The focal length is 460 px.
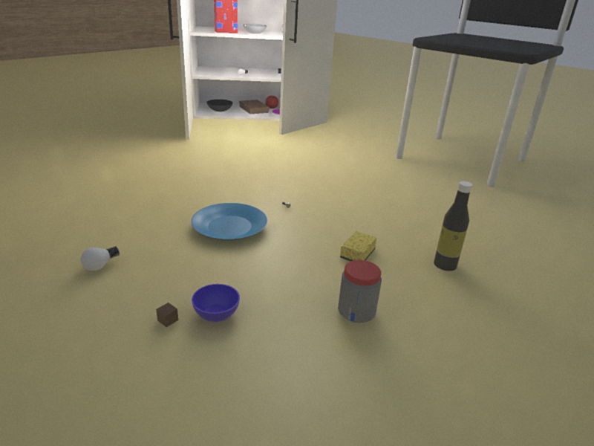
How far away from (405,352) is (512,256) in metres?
0.53

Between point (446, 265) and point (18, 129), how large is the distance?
71.58 inches

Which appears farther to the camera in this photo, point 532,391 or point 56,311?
point 56,311

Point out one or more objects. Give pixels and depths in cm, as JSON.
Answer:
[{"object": "bulb", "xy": [97, 257], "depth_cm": 105.9}, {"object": "bottle", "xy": [454, 230], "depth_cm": 111.3}, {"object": "jar", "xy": [359, 291], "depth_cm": 92.8}, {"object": "plate", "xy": [229, 221], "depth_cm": 132.7}]

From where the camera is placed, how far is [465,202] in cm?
109.0

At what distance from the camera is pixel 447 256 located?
1.15 m

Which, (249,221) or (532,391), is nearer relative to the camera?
(532,391)

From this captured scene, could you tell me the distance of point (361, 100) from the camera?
271.3cm

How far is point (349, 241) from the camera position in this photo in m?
1.20

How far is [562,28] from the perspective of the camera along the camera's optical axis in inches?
66.00

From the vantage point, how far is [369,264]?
0.97 m

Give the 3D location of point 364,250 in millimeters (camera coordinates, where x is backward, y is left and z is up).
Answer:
(-1165, -172, -69)

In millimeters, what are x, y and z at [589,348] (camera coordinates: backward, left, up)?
(-942, -606, -260)

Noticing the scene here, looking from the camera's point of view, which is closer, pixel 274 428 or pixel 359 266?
pixel 274 428

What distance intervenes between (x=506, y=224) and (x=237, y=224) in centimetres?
82.3

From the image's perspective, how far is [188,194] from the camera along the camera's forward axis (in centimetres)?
147.7

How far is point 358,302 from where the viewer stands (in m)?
0.94

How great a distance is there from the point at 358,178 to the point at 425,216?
1.080 feet
